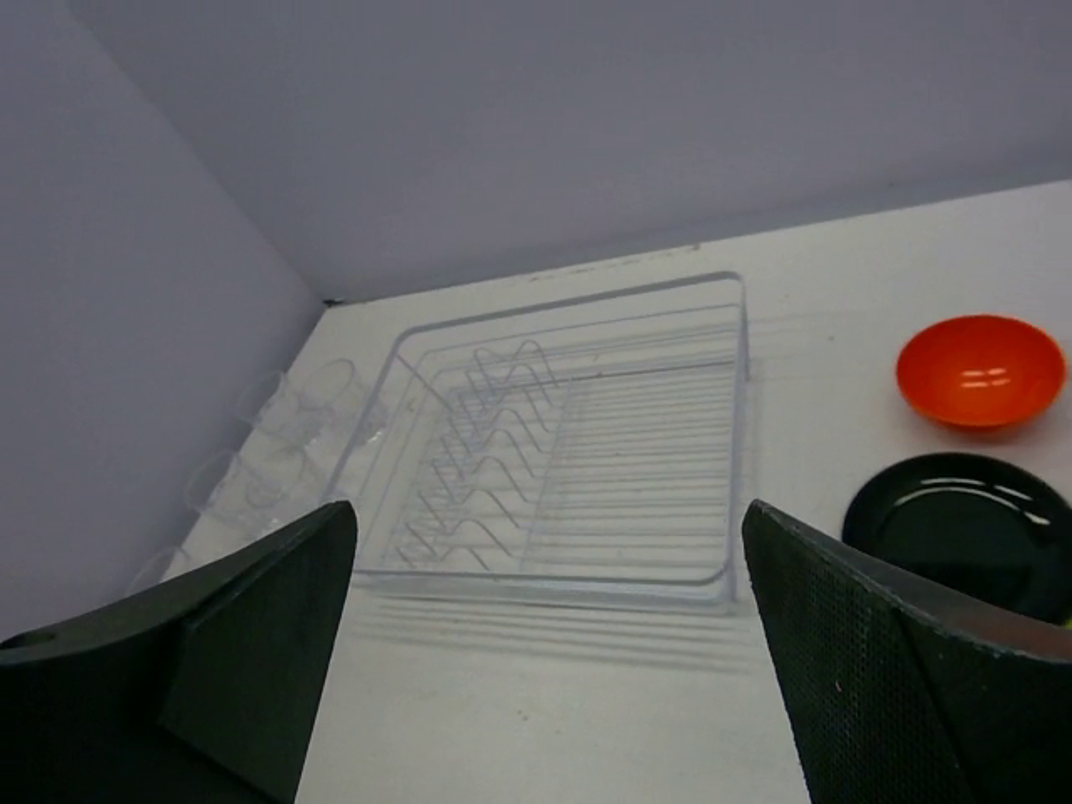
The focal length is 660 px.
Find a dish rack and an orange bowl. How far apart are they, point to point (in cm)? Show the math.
Dish rack: at (553, 464), depth ≈ 69.6 cm
Orange bowl: at (974, 369), depth ≈ 53.7 cm
Difference in the image plane ≈ 35.7 cm
Depth difference = 69.6 − 53.7 = 15.9 cm
Distance = √(difference in the image plane² + depth difference²) = √(35.7² + 15.9²) = 39.1 cm
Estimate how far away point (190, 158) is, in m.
0.969
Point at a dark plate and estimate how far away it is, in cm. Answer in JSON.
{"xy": [962, 520], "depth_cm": 47.9}
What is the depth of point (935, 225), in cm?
68.2
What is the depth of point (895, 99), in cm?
65.8
